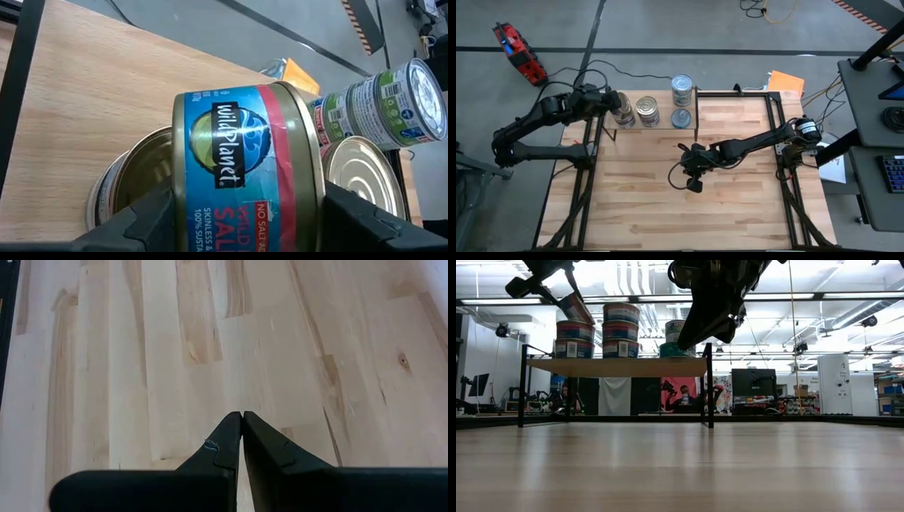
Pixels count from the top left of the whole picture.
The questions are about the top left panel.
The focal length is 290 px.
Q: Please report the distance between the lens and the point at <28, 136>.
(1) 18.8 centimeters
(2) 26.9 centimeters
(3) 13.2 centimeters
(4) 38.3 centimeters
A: 1
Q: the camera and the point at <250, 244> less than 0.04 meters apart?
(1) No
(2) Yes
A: 1
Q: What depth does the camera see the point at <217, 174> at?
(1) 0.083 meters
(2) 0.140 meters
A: 1
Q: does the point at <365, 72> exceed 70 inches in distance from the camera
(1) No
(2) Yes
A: 2
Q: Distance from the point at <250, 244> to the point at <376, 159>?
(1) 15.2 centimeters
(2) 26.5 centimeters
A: 1
